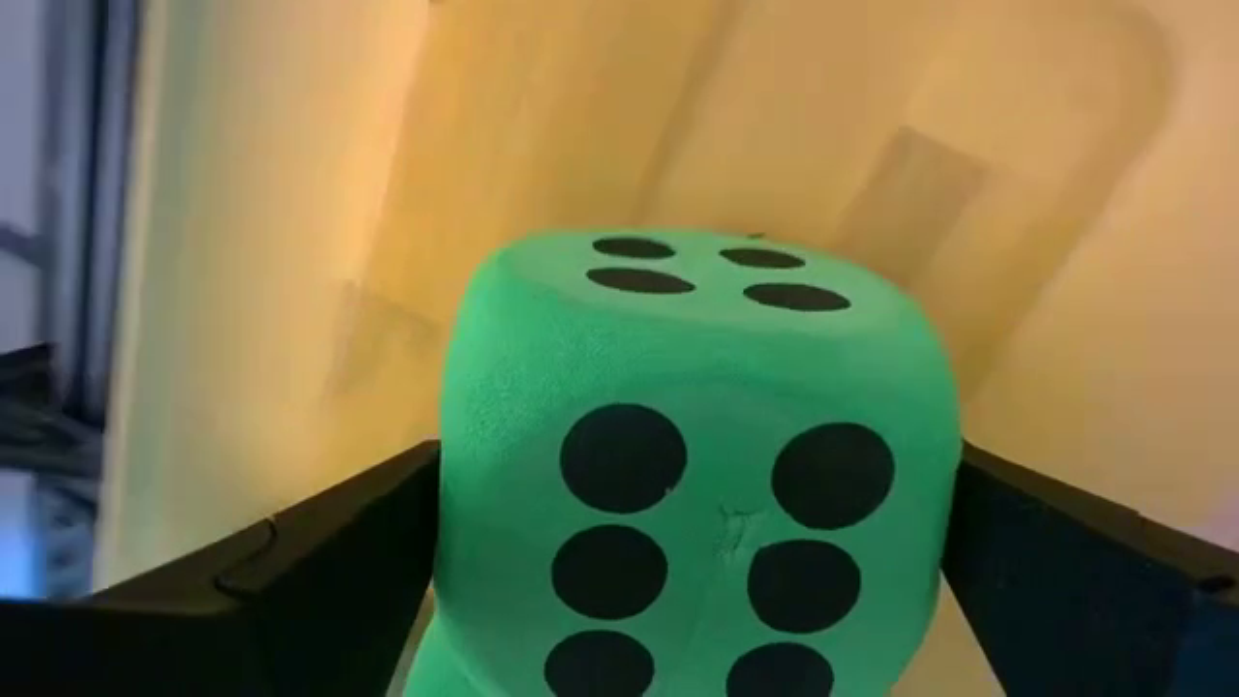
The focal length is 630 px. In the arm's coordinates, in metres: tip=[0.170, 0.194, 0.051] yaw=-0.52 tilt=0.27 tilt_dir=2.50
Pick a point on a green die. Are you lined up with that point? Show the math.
Green die: pixel (699, 475)
Going straight down, the gripper lands at: (682, 463)
Gap right in the image ~ 0.007 m
Gap up in the image ~ 0.013 m
Image right, in the arm's axes = (cos(yaw), sin(yaw)) = (cos(-0.52), sin(-0.52)) = (0.868, -0.497)
Image up, in the arm's axes = (-sin(yaw), cos(yaw)) = (0.497, 0.868)
Move = gap right * image right + gap up * image up = 0.007 * (0.868, -0.497) + 0.013 * (0.497, 0.868) = (0.013, 0.008) m
Target = tip + move = (0.170, 0.194) + (0.013, 0.008) = (0.183, 0.202) m
Distance to move = sqrt(0.013**2 + 0.008**2) = 0.015 m
Lined up (within 0.02 m)? 0.015 < 0.02, so yes
